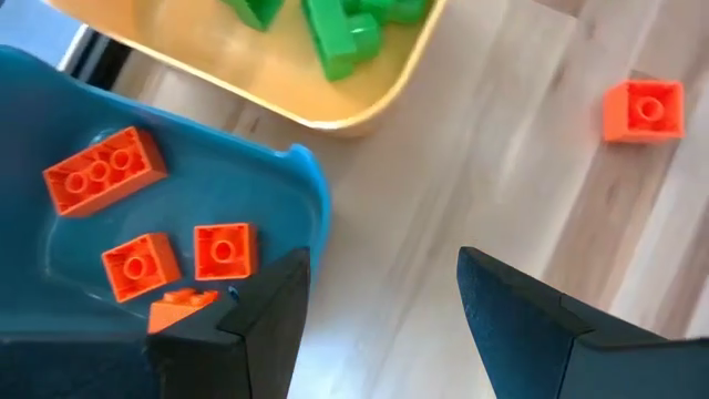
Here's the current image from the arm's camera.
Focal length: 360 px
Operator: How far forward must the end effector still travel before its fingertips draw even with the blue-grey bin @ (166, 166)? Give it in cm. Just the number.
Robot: 14
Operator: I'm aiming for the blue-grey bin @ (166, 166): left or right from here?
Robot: left
